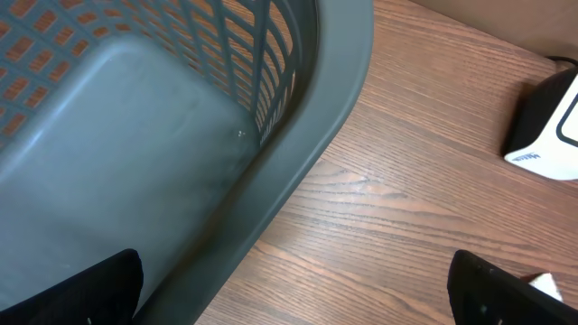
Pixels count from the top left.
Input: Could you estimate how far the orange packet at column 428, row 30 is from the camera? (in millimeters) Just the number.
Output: not in view
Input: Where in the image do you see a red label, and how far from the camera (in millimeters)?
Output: not found
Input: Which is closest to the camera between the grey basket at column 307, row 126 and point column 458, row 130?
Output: grey basket at column 307, row 126
